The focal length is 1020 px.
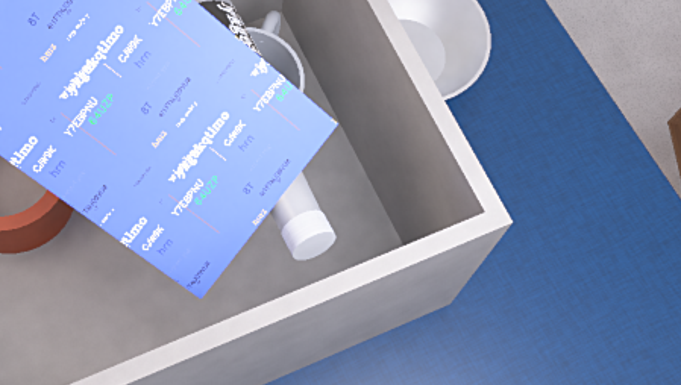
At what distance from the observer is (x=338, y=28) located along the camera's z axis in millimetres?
760

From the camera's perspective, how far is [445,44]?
2.887ft

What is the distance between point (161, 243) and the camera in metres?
0.624

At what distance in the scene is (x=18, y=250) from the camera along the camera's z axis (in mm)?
757

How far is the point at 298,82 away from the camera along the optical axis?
0.775m

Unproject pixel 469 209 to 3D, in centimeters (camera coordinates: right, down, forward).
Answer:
(8.2, 1.1, 66.0)

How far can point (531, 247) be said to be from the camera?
82.0cm

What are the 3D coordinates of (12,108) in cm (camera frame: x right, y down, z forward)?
(-18.8, -4.8, 57.8)

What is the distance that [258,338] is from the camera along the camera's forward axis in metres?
0.612

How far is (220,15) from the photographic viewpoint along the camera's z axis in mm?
702

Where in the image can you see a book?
(131, 102)
